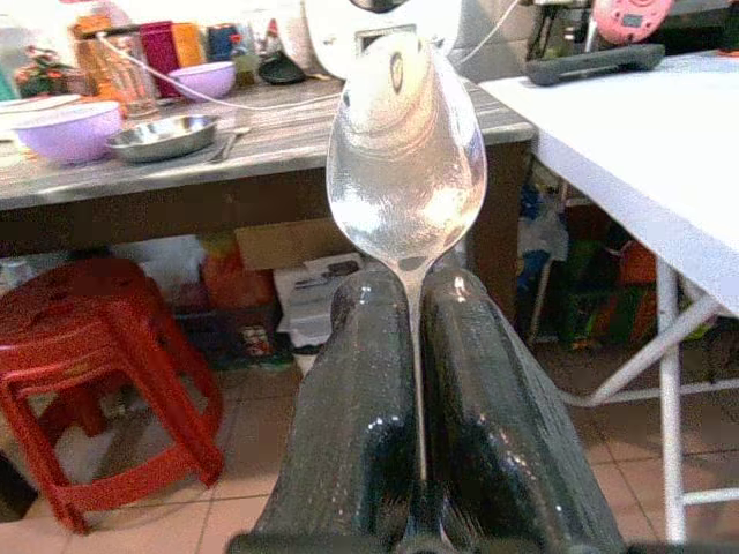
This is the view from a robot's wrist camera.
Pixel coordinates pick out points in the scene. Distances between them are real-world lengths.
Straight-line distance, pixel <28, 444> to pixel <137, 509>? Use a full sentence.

Pixel <137, 509> lies at a distance from pixel <28, 444> of about 10.4 inches.

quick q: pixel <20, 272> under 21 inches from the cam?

no

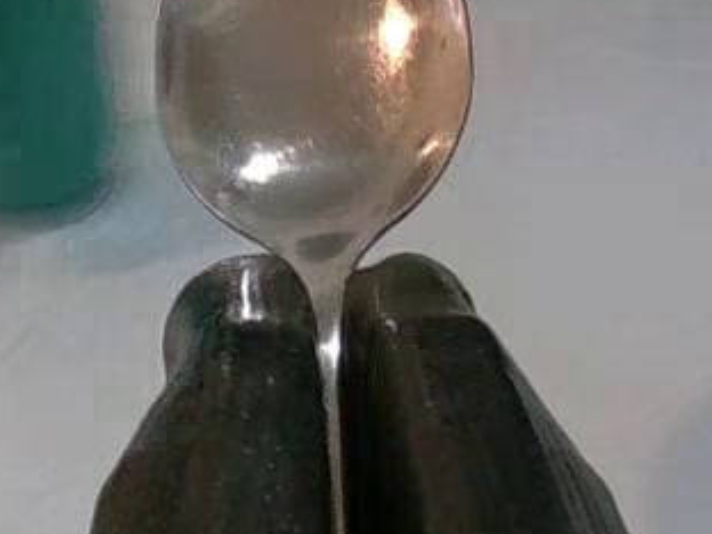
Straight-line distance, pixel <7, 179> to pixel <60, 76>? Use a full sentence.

Pixel <60, 76> lies at a distance from pixel <7, 179> of about 1.4 inches.

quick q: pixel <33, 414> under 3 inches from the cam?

no

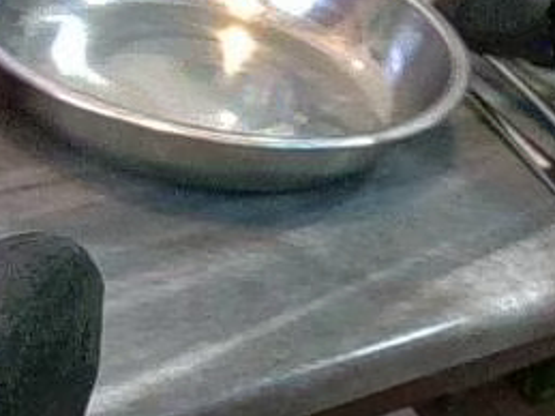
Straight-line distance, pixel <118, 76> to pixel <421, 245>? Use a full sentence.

Pixel <421, 245> lies at a distance from pixel <118, 76> of about 4.1 inches.

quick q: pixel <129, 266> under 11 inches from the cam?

yes

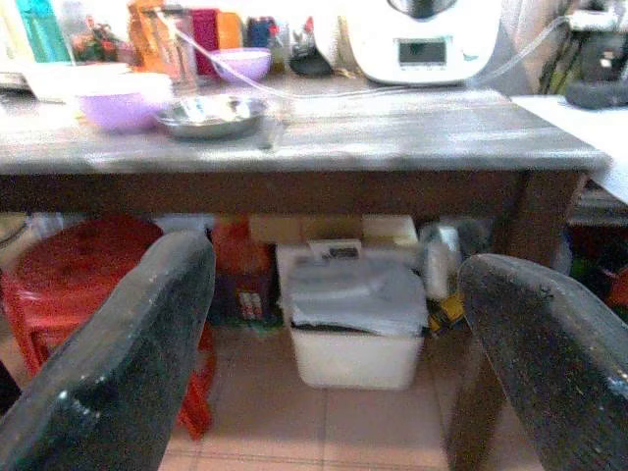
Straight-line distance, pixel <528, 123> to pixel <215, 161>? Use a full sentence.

Pixel <215, 161> lies at a distance from pixel <528, 123> of about 17.1 inches.

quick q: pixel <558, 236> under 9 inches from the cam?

no

